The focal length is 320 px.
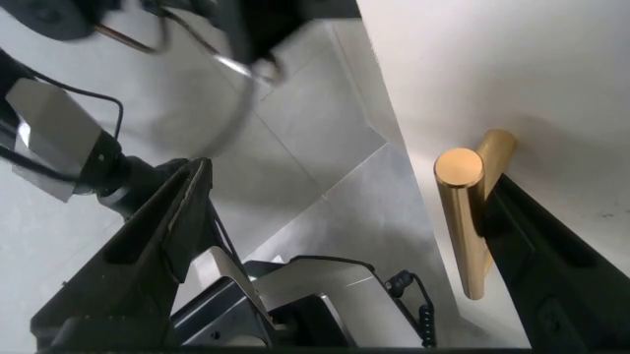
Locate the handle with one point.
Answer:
[468,212]

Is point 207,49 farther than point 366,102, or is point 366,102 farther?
point 366,102

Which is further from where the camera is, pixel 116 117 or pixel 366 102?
pixel 366 102

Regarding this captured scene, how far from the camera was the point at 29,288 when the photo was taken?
64.7cm

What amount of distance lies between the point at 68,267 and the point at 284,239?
51.6 centimetres

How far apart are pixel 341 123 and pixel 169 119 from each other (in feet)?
1.275

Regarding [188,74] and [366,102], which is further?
[366,102]

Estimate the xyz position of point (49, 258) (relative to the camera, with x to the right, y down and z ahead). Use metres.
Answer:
(-0.521, 0.162, 0.628)

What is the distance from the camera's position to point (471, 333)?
664 mm

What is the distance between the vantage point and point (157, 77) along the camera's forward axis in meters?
0.549

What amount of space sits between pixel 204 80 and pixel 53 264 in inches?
18.95

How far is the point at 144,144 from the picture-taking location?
611 mm

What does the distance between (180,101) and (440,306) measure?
2.274 feet

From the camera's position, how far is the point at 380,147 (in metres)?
0.921

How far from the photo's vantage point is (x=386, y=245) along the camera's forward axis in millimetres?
830

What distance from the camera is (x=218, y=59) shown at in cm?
57.6

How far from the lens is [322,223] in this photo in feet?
3.063

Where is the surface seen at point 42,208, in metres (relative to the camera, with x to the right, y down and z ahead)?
(-0.493, 0.060, 0.580)
